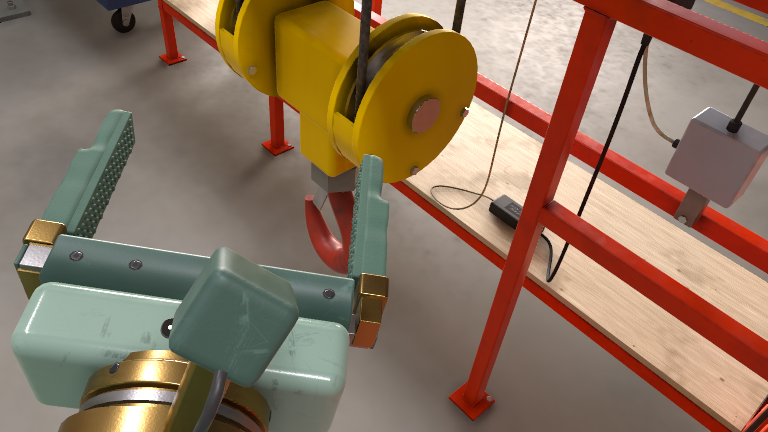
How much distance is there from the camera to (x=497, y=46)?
2579mm

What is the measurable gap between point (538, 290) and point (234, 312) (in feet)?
4.076

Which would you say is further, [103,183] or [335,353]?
[103,183]

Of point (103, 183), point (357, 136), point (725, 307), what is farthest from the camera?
point (725, 307)

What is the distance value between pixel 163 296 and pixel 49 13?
8.805ft

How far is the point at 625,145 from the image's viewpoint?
2139 millimetres

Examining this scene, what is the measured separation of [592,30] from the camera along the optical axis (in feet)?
2.532

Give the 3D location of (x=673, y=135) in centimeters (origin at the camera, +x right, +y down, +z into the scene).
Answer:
(101.2, -28.1, 220.9)

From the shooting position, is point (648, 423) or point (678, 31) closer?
point (678, 31)

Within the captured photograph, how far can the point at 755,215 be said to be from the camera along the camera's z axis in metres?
1.925

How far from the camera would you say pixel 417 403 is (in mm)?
1362

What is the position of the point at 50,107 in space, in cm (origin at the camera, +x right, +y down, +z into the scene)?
(-106.8, -34.7, 202.4)

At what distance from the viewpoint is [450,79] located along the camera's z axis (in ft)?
1.870

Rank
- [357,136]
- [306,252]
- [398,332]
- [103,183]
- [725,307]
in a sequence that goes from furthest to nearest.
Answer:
[306,252] > [398,332] > [725,307] > [357,136] > [103,183]

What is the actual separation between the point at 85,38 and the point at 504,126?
5.337ft

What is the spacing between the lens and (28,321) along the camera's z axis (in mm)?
207

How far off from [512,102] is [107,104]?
1.456 m

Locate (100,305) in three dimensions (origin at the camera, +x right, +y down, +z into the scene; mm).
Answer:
(-97, 31, 216)

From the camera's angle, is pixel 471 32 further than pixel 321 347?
Yes

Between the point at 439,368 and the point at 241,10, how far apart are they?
3.365ft

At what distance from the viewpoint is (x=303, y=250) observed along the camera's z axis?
1662mm

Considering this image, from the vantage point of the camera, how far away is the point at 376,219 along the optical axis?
285 millimetres

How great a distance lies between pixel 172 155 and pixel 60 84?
565 mm
